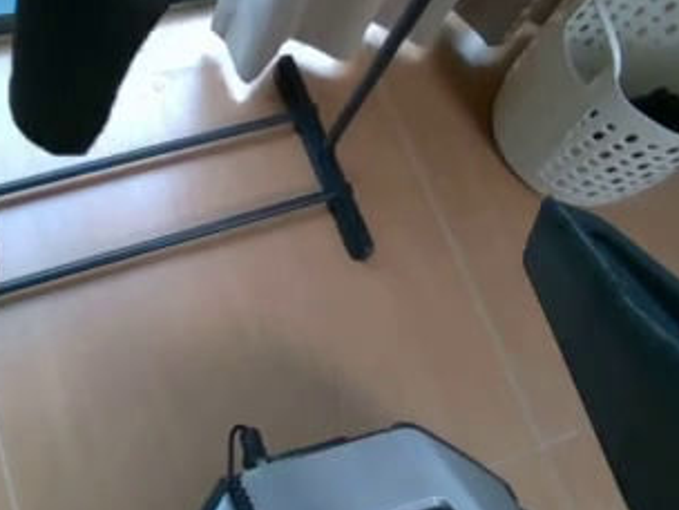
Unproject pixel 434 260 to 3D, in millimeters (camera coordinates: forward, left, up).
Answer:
(1375, -161, -9)

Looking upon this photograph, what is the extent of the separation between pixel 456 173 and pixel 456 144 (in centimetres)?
6.4

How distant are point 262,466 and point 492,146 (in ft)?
2.859

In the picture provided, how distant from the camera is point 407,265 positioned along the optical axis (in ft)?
4.439

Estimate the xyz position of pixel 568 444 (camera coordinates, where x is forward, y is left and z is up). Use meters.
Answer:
(1.333, -0.380, -0.322)

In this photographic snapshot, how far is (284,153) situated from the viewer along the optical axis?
1.346 meters

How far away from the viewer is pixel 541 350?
137.9 centimetres

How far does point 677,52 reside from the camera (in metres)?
1.508

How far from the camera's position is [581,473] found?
132.3cm

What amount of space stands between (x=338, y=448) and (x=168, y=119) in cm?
68.1

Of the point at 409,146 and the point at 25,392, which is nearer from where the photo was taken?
the point at 25,392

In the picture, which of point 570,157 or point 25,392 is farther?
point 570,157

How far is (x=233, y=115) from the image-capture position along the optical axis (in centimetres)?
133.0

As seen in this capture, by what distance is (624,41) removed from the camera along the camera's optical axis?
1548mm

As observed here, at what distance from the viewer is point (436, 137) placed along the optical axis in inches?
57.81

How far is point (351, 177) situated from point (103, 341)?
0.545m

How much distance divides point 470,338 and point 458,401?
115mm

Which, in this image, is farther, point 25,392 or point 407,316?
point 407,316

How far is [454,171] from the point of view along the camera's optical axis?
1455mm

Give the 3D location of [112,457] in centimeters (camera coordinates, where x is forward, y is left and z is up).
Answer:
(106.4, 34.5, -30.6)

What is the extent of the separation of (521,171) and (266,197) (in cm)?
49.7
